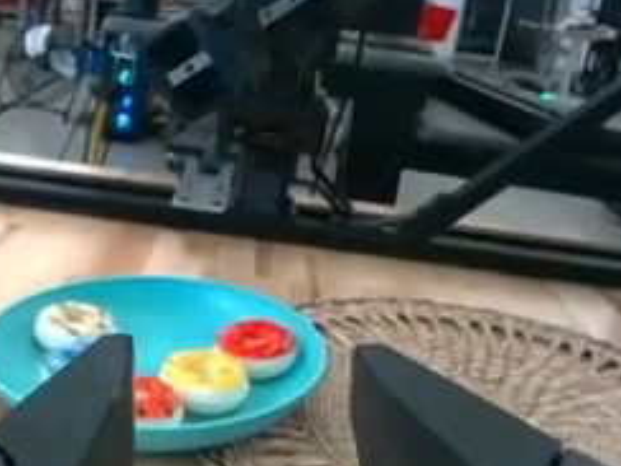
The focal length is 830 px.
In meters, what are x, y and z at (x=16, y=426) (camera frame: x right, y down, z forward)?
(-0.028, 0.018, 0.074)

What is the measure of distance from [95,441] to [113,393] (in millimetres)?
12

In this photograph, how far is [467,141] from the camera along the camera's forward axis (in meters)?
1.37

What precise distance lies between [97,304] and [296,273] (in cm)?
24.3

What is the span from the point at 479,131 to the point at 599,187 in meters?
0.31

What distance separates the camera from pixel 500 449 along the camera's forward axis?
0.08m

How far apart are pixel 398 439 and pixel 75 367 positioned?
3.7 cm

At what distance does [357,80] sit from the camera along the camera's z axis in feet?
4.34

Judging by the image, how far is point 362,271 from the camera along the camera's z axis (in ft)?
2.79

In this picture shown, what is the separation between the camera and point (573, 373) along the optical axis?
67.0cm

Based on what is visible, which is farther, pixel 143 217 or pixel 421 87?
pixel 421 87

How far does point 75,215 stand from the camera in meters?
0.84

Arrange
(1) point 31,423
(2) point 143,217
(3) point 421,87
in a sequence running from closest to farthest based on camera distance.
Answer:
1. (1) point 31,423
2. (2) point 143,217
3. (3) point 421,87

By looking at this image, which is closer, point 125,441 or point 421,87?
point 125,441

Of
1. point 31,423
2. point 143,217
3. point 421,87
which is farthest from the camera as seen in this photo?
point 421,87

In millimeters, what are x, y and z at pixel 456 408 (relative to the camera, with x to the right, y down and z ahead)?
(15, 18, 89)

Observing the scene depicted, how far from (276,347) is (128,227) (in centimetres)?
33.1

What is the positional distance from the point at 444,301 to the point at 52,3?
4.24 m

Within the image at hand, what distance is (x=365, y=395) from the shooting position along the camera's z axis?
10.3 centimetres

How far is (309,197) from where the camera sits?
939 mm

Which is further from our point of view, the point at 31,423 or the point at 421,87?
the point at 421,87

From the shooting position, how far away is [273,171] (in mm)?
863

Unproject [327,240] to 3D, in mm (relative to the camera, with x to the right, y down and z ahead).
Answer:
(14, 8, 898)
